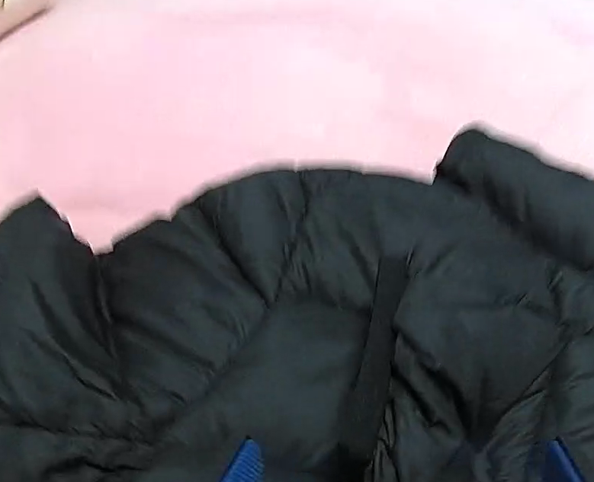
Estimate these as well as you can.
distance from camera to the surface at (531, 305): 19 cm
z offset the surface at (117, 14) from the surface at (460, 453): 52 cm
depth to the surface at (79, 177): 35 cm
the surface at (499, 51) camera distance: 50 cm
